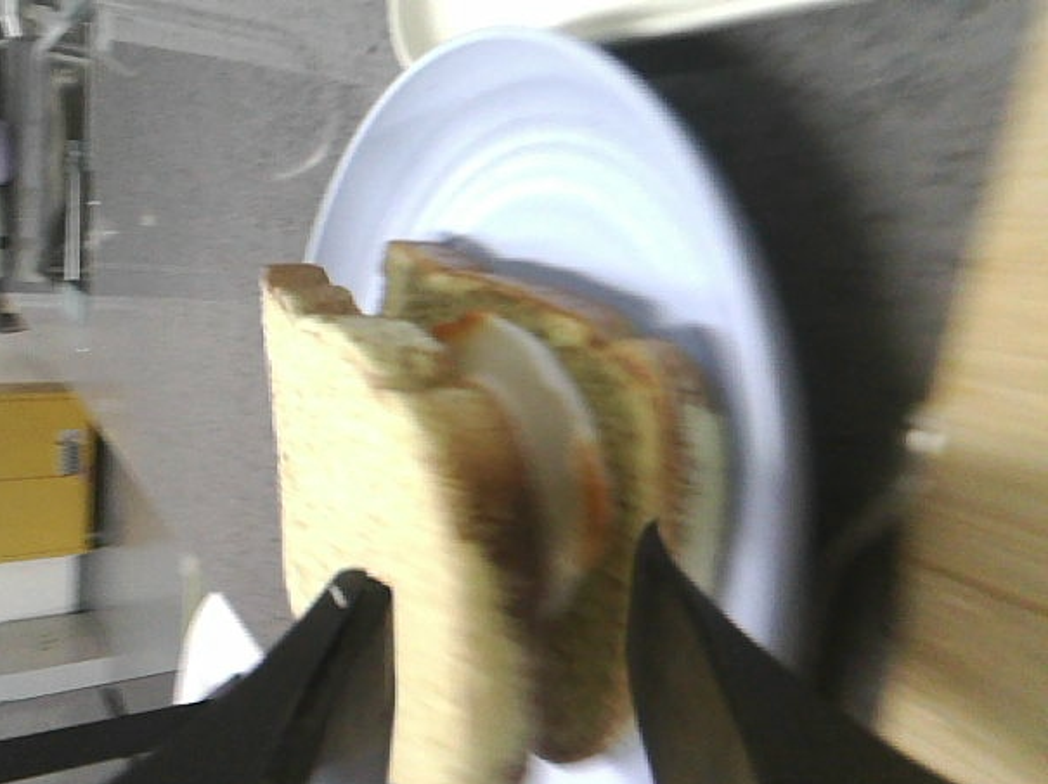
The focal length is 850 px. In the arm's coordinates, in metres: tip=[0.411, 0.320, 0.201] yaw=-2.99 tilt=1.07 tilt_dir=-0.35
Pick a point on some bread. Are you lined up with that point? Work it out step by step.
Bread: pixel (402, 476)
Where the gripper would land if lowered straight down: (849, 582)
Gap right in the picture ≈ -0.046 m
Gap up in the picture ≈ 0.020 m
Picture right, in the arm's axes = (cos(yaw), sin(yaw)) = (cos(-2.99), sin(-2.99)) = (-0.989, -0.151)
Picture up, in the arm's axes = (-sin(yaw), cos(yaw)) = (0.151, -0.989)
Move = gap right · picture right + gap up · picture up = -0.046 · (-0.989, -0.151) + 0.020 · (0.151, -0.989) = (0.049, -0.013) m
Goal = tip + move = (0.411, 0.320) + (0.049, -0.013) = (0.460, 0.307) m
Length of the move = √(0.049² + (-0.013)²) = 0.051 m
Lined up (within 0.02 m)? 0.051 ≥ 0.02, so no
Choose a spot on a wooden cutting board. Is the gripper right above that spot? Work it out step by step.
Wooden cutting board: pixel (965, 693)
Where the gripper would land if lowered straight down: (849, 582)
Gap right in the picture ≈ 0.025 m
Gap up in the picture ≈ -0.013 m
Picture right, in the arm's axes = (cos(yaw), sin(yaw)) = (cos(-2.99), sin(-2.99)) = (-0.989, -0.151)
Picture up, in the arm's axes = (-sin(yaw), cos(yaw)) = (0.151, -0.989)
Move = gap right · picture right + gap up · picture up = 0.025 · (-0.989, -0.151) + (-0.013) · (0.151, -0.989) = (-0.027, 0.009) m
Goal = tip + move = (0.411, 0.320) + (-0.027, 0.009) = (0.384, 0.329) m
Length of the move = √((-0.027)² + 0.009²) = 0.028 m
Lined up (within 0.02 m)? 0.028 ≥ 0.02, so no
